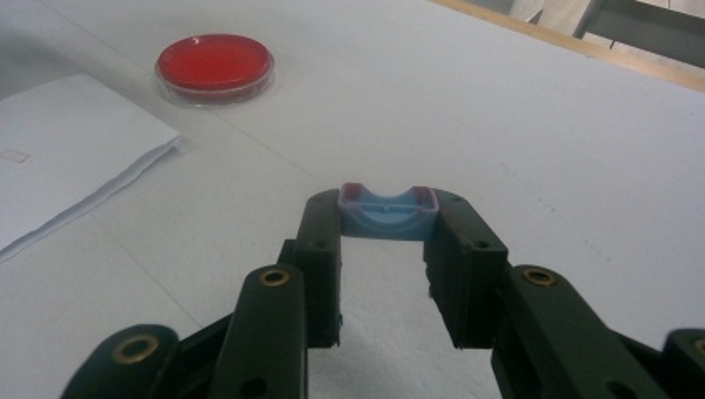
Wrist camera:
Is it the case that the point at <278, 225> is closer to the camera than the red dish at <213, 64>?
yes
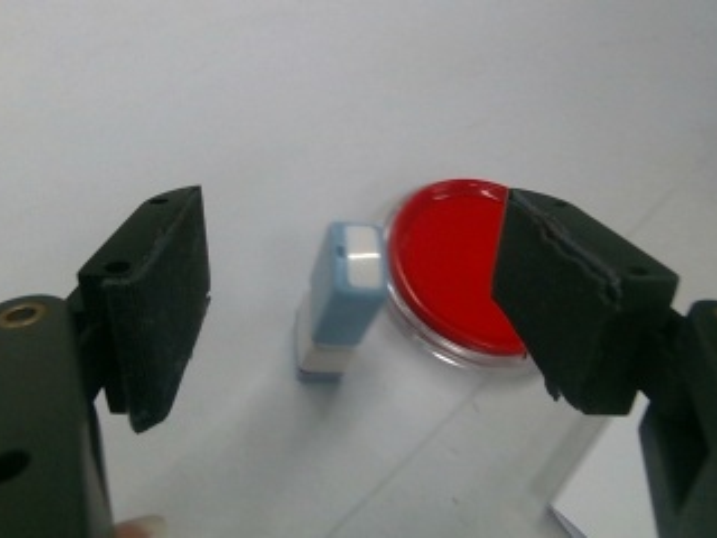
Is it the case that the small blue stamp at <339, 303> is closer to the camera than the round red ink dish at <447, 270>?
yes
